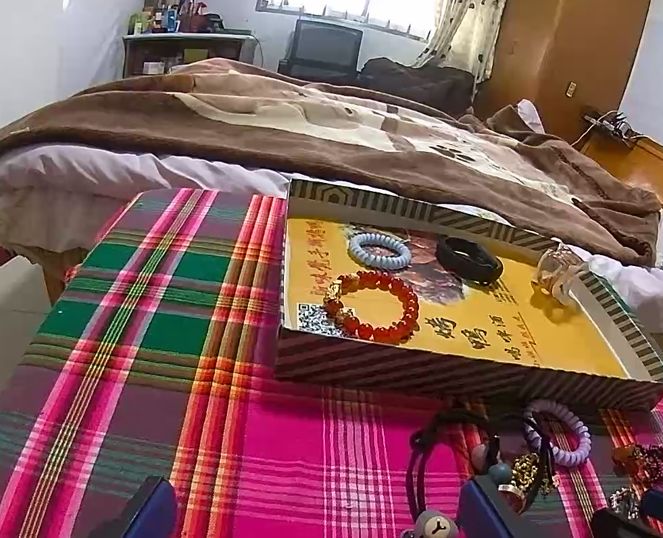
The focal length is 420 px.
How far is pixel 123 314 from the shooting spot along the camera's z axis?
239mm

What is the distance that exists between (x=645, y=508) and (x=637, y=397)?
0.104 m

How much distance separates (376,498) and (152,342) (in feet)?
0.497

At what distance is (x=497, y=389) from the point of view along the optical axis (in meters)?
0.233

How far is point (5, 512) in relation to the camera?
0.114m

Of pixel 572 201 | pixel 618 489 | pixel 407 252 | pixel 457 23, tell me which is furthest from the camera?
pixel 457 23

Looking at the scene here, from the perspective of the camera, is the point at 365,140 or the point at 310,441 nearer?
the point at 310,441

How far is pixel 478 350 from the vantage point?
0.902ft

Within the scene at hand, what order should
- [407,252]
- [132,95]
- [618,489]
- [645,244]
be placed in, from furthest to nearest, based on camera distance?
[645,244], [132,95], [407,252], [618,489]

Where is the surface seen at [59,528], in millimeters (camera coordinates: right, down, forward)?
(-113, 98, 117)

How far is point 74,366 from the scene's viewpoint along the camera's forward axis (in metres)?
0.194

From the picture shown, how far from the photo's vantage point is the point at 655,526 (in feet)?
0.543

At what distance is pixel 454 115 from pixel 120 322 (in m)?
2.532

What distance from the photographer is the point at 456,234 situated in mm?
434

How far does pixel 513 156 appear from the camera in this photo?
4.903 ft

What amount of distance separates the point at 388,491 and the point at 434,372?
0.073 m

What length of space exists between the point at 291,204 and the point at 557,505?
0.337m

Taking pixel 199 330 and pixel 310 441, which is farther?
pixel 199 330

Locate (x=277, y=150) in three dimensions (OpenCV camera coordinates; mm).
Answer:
(-93, -215, 718)

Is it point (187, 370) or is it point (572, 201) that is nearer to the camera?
point (187, 370)

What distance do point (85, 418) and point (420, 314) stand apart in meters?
0.228

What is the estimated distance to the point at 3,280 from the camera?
0.998 m

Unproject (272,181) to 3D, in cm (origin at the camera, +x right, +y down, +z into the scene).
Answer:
(-8.9, -13.6, 62.6)
